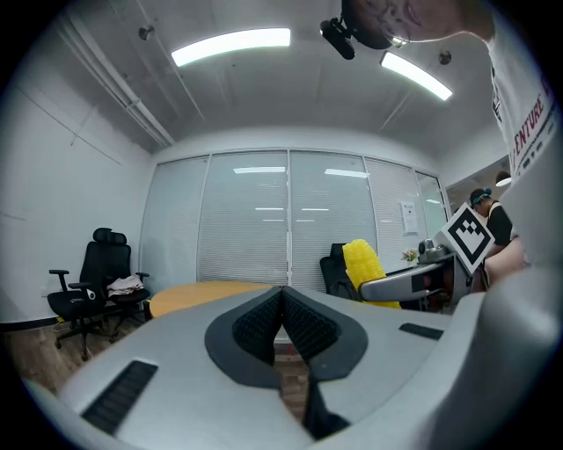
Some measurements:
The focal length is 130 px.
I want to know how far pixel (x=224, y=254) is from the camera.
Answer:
1.41 metres.
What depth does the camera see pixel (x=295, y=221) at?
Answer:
1.47 metres.
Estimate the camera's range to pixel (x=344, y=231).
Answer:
1.45 metres.
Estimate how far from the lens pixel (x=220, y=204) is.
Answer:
1.52 metres.
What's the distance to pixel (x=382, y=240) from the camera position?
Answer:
1.42 metres.
